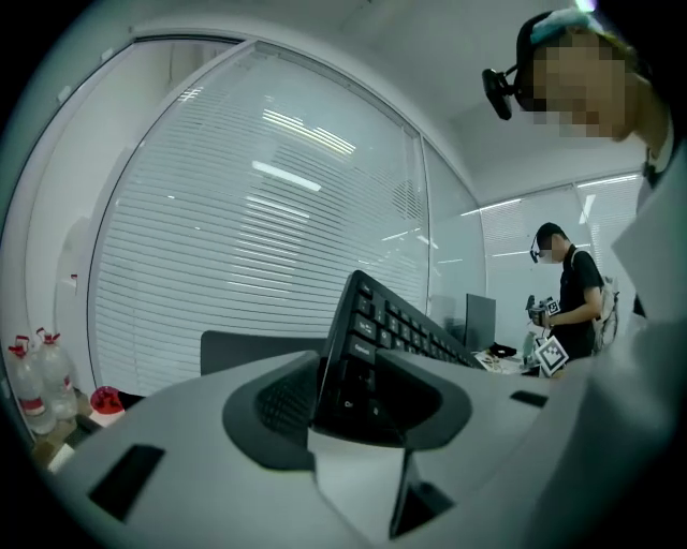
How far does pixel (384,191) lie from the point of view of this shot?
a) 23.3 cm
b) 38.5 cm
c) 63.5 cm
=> c
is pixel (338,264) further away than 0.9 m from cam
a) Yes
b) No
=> b
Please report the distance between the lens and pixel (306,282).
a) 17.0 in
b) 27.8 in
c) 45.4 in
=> a
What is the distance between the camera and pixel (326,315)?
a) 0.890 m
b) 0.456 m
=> b
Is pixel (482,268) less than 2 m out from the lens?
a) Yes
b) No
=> a
